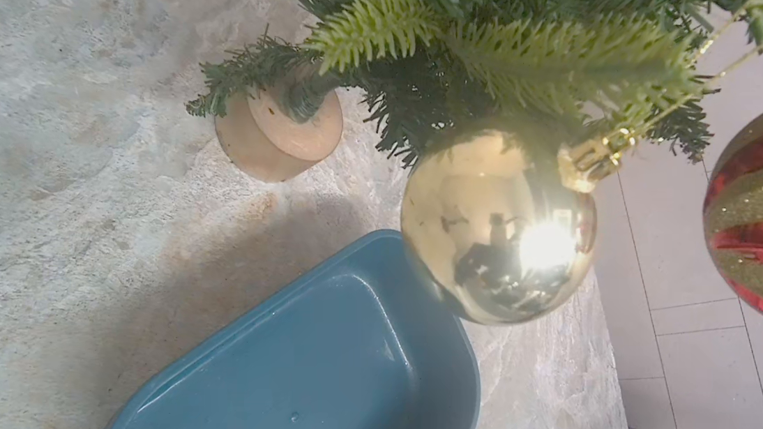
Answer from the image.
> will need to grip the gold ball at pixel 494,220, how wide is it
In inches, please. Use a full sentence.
In reality, the gold ball at pixel 494,220 is 1.8 in wide.
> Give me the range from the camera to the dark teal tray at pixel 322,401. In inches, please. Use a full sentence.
The distance between the lens and the dark teal tray at pixel 322,401 is 13.2 in.
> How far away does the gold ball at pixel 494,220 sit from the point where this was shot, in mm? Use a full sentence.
In this image, the depth of the gold ball at pixel 494,220 is roughly 120 mm.
